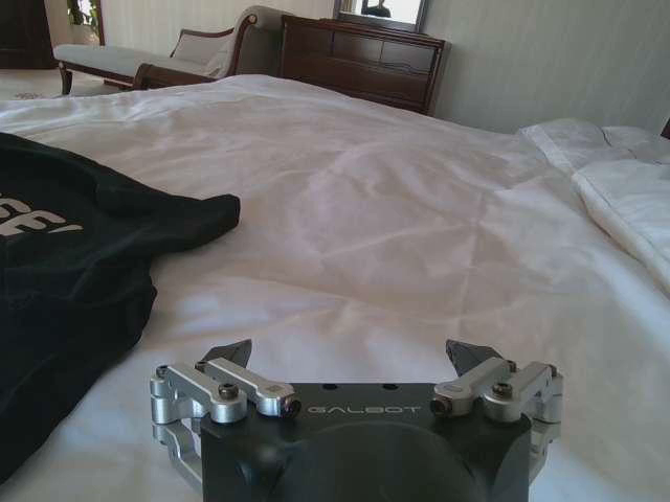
- What depth would a depth sensor at the camera report for the spot at (86, 329) (m)? Number only.
= 0.276
- Of the spot at (284, 155) and the spot at (448, 58), which sits deeper in the scene?
= spot at (448, 58)
- which of the spot at (281, 30) and the spot at (87, 391) does the camera see from farther away
= spot at (281, 30)
- camera distance: the spot at (640, 224) less than the spot at (577, 289)? Yes or no?
= no
- Give me the direct distance from the spot at (281, 30) to the spot at (86, 329). Use m. Number only.
= 3.154
